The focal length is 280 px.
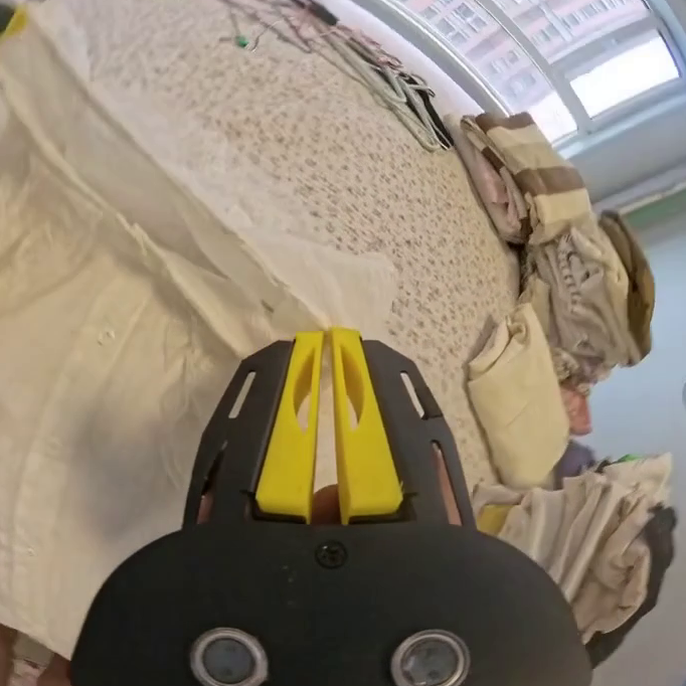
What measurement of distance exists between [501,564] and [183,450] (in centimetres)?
21.5

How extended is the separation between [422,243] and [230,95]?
0.371m

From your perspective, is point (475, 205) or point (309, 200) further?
point (475, 205)

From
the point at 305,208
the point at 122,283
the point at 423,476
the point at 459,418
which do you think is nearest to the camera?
the point at 423,476

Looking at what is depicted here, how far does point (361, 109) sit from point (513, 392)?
0.577m

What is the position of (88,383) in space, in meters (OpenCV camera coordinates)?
(-0.187, 0.031, 0.154)

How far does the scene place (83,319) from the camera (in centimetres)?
15.7

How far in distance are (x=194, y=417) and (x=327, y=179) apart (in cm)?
32.7

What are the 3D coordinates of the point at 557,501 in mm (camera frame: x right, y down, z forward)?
(287, 210, 277)

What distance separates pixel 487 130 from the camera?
521 mm

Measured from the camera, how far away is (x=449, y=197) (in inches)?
20.87

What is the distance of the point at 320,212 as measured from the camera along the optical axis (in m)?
0.318

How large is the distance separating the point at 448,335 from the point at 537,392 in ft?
0.614

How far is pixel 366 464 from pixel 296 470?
0.059ft

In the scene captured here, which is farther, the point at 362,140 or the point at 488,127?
the point at 488,127

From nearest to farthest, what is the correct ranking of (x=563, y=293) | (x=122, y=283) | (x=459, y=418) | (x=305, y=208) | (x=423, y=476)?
(x=423, y=476)
(x=122, y=283)
(x=305, y=208)
(x=459, y=418)
(x=563, y=293)

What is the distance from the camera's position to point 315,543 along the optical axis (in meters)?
0.047

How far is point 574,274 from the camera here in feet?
1.580

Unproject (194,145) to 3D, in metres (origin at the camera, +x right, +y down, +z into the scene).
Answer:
(-0.157, -0.212, 0.232)

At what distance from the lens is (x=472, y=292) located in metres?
0.485

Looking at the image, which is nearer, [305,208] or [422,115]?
[305,208]

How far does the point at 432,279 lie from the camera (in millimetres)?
422

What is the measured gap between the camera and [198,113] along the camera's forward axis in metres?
0.243
